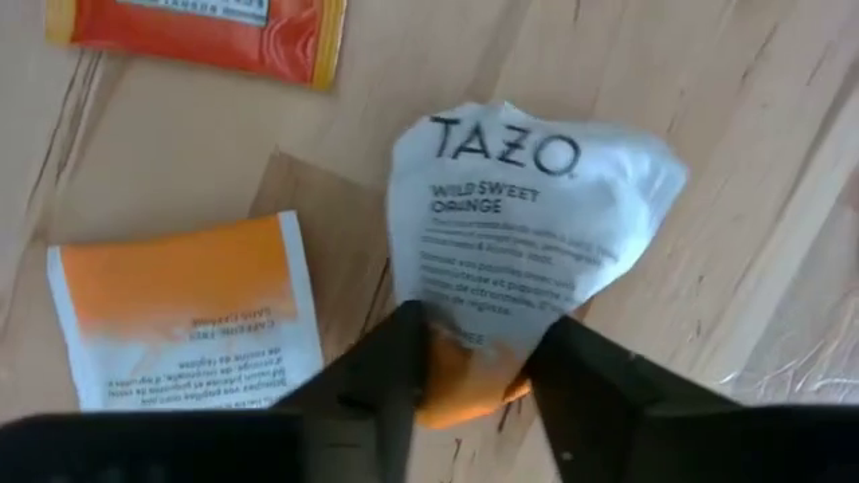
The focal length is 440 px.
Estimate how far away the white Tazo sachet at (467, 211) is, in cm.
8.9
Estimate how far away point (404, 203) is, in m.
0.091
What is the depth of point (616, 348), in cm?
7.7
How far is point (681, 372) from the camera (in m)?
0.111
